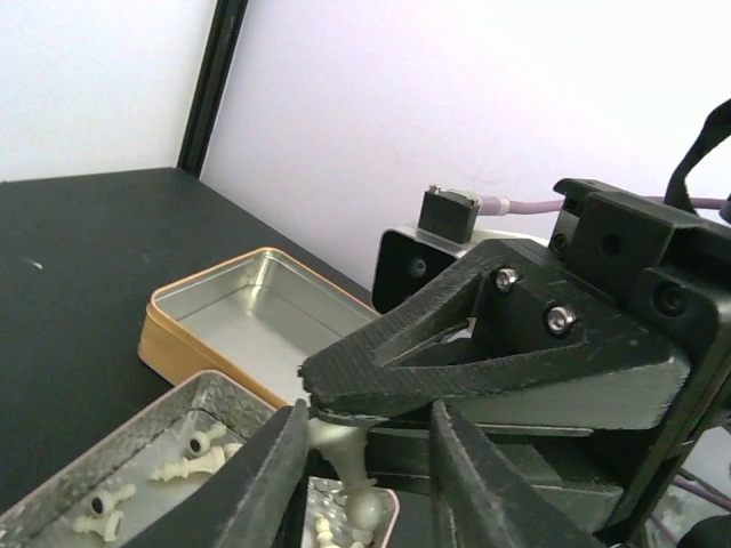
In this photo, of the surface at column 254, row 305 and the surface at column 29, row 364, the one closer to the camera is the surface at column 29, row 364.
Comparing how far the surface at column 426, row 243 and the surface at column 464, row 150 are from the camera, the nearer is the surface at column 426, row 243.
The surface at column 72, row 242 has a depth from the camera of 464 mm.
